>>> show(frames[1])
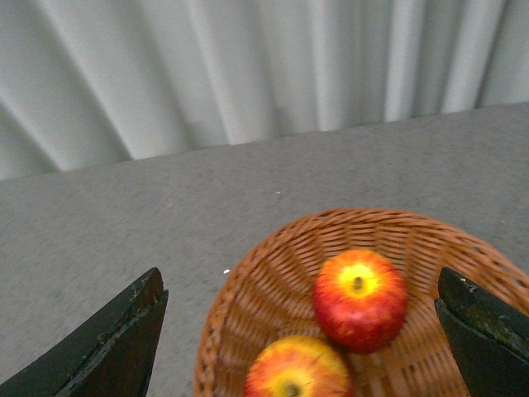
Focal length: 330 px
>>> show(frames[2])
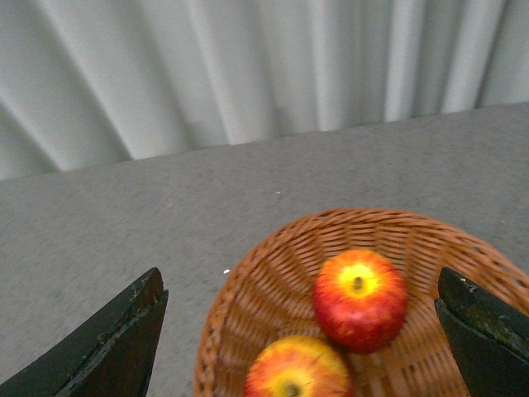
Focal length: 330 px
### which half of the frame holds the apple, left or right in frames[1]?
Right.

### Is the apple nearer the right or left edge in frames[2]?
Right.

